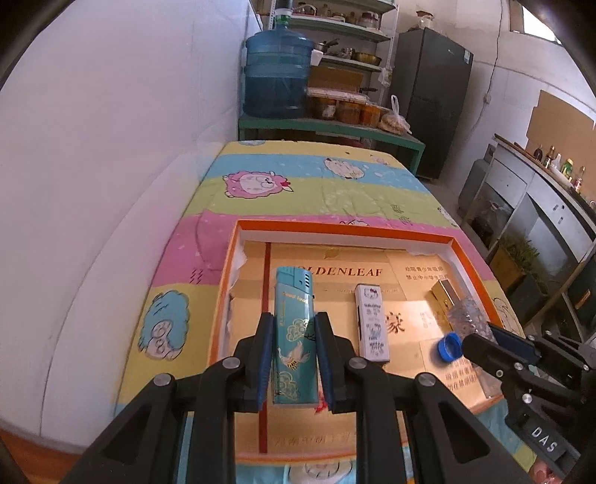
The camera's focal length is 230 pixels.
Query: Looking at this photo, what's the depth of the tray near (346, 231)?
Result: about 26.4 cm
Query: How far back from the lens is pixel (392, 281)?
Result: about 24.3 cm
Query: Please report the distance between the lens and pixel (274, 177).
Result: about 40.3 cm
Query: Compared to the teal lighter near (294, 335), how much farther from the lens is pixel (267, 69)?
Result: about 52.4 cm
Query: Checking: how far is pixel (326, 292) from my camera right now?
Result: about 22.1 cm
